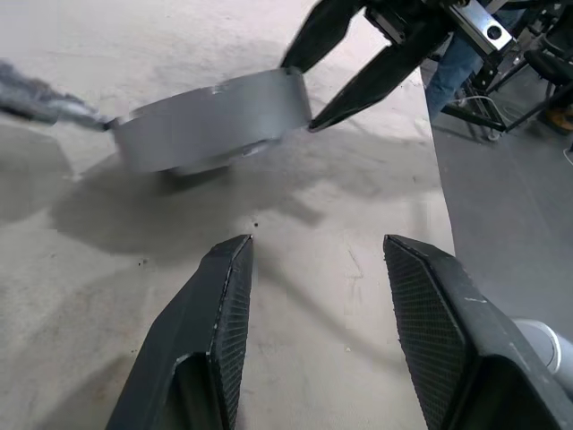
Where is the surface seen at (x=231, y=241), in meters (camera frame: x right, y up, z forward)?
(-0.017, -0.008, 0.108)

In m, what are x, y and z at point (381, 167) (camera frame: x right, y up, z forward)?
(0.065, 0.033, 0.240)

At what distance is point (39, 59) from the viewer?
21.4 cm

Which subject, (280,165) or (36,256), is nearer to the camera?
(36,256)

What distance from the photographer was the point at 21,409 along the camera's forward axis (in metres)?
0.102

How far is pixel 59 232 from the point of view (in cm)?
14.2

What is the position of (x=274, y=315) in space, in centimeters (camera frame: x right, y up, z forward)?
(-0.5, -4.0, 14.2)

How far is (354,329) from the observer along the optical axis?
5.91 inches

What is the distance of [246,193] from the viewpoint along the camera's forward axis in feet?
0.616

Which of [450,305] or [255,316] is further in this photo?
[255,316]

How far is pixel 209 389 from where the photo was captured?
0.209 ft

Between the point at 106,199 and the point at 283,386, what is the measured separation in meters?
0.112

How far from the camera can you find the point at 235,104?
0.133m

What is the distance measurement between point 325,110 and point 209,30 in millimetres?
190

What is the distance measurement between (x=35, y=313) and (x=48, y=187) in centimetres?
6.2

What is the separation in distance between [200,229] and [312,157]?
3.72 inches

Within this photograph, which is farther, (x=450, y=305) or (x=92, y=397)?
(x=92, y=397)

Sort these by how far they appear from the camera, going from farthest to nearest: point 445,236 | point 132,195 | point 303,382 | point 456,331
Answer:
point 445,236
point 132,195
point 303,382
point 456,331

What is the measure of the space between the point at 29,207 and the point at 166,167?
2.50 inches

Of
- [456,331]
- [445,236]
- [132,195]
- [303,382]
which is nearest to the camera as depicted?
[456,331]

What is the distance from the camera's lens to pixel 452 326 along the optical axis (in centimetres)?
6.4

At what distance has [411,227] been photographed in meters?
0.206

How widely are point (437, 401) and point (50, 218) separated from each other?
0.501 ft
